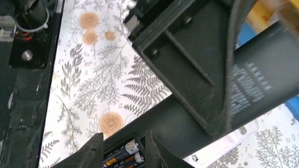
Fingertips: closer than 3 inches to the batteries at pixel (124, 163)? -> Yes.
